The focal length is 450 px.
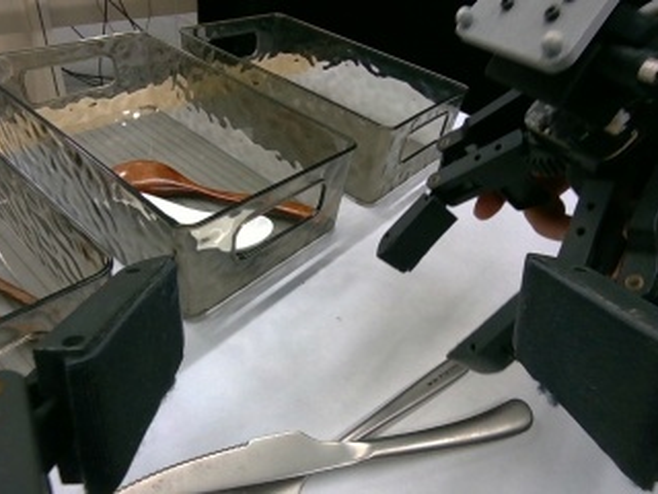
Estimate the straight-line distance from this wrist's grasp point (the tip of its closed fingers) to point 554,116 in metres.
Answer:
0.124

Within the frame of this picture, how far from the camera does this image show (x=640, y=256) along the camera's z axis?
0.504ft

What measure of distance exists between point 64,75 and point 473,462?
42.8cm

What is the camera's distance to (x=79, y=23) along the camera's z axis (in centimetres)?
140.1

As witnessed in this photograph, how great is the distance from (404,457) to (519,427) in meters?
0.072

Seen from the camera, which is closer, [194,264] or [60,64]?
[194,264]

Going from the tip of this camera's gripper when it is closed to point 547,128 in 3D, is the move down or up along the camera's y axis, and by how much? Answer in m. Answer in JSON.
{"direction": "up", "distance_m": 0.055}

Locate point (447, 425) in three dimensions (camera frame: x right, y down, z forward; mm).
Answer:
(65, 98, 247)

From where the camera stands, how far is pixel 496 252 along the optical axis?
379mm

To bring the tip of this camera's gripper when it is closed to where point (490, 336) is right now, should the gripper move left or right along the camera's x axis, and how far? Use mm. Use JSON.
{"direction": "right", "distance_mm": 55}

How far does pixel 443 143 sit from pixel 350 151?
91 millimetres

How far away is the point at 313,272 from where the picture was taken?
32.3 centimetres

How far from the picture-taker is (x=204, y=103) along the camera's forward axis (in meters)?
0.408

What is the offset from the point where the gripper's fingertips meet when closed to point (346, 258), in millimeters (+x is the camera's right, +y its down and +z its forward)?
(7, 1, 227)

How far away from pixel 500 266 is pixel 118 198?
28.6cm

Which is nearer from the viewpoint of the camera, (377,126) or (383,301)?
(383,301)

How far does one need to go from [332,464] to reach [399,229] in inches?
4.71

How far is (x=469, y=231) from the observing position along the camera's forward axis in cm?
39.5

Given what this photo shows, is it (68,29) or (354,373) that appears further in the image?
(68,29)

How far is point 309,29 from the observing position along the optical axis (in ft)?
1.723

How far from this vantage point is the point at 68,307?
184 mm

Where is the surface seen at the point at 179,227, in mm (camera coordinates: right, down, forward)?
(-75, -10, 223)

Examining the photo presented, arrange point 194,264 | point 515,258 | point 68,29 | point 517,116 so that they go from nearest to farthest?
point 517,116 < point 194,264 < point 515,258 < point 68,29

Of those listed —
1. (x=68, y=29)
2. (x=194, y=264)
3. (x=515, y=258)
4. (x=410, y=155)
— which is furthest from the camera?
(x=68, y=29)

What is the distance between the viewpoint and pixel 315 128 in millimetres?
334

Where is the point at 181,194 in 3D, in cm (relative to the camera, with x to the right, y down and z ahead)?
(-11.9, -4.2, 35.7)

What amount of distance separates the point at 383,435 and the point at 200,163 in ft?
0.909
